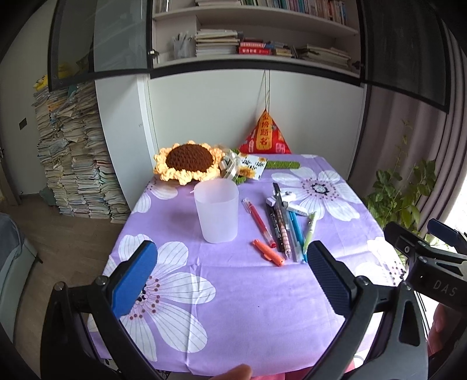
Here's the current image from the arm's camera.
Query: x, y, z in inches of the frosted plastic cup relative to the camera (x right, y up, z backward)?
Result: -1.3, -0.4, -12.4
